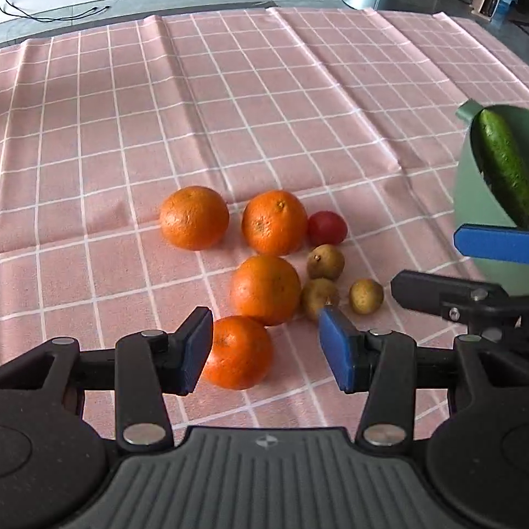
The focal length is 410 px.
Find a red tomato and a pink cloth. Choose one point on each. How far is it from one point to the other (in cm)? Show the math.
Red tomato: pixel (329, 229), depth ≈ 29.1 cm
Pink cloth: pixel (9, 231), depth ≈ 27.5 cm
Gap across the image ≈ 24.5 cm
Depth gap = 29.1 − 27.5 = 1.6 cm
Distance = √(gap across the image² + depth gap²) = √(24.5² + 1.6²) = 24.6 cm
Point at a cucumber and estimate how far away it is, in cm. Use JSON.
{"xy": [511, 185], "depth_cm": 29.3}
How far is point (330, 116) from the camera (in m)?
0.40
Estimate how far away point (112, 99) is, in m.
0.38
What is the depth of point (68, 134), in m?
0.35
